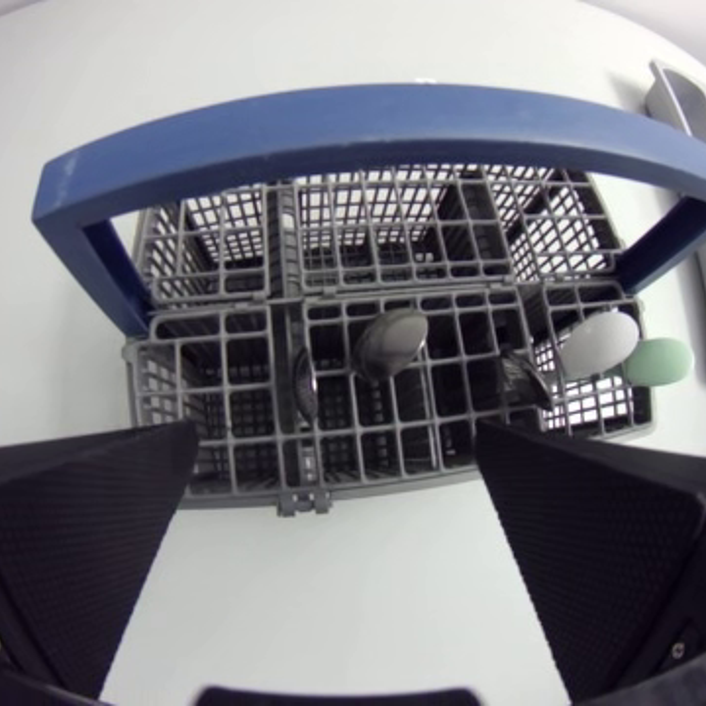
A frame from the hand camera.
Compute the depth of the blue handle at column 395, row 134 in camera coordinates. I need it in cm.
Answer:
Roughly 7 centimetres.
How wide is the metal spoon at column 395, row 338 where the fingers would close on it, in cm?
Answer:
About 2 centimetres across.
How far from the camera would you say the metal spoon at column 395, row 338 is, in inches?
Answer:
5 inches or so.
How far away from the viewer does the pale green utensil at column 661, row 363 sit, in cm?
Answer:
I'd say 15 centimetres.
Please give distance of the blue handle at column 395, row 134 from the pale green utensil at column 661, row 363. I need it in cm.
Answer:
Close to 15 centimetres.
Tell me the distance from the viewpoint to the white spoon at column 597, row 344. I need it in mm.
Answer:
Estimated at 144 millimetres.
